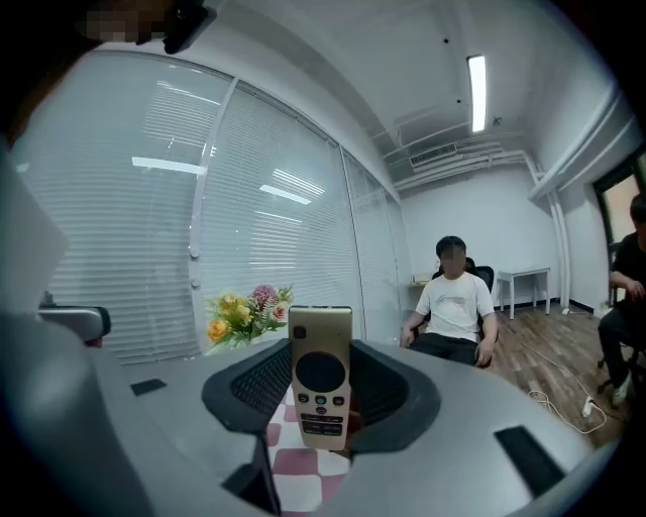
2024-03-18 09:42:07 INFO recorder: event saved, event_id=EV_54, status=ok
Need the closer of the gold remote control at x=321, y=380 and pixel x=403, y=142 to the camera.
The gold remote control at x=321, y=380 sits closer.
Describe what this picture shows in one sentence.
A gripper's dark jaws are around a gold remote control, with flowers by a glass partition with blinds and people seated in the room behind.
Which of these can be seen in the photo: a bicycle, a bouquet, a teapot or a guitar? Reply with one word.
Bouquet
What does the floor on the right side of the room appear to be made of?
Wood or wood-look planks
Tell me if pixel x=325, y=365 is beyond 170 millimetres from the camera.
No
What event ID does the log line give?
The event ID in the log line is EV_54.
